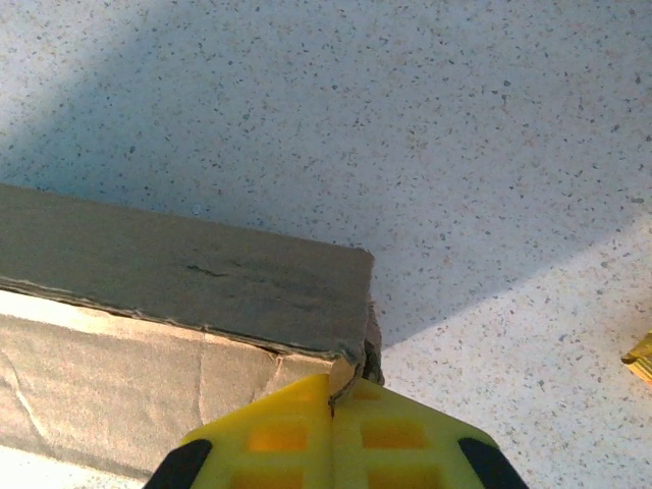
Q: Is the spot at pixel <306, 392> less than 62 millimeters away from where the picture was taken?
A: Nope
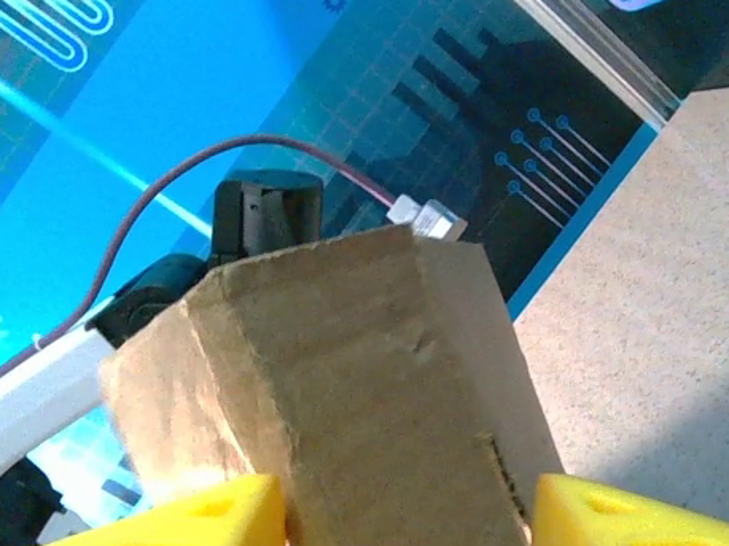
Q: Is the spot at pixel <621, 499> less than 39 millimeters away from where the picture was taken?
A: Nope
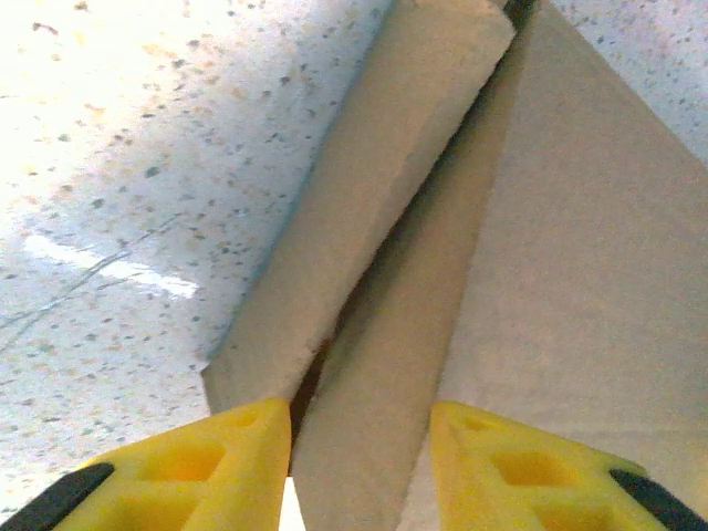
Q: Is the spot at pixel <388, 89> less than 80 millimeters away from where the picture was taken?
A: Nope
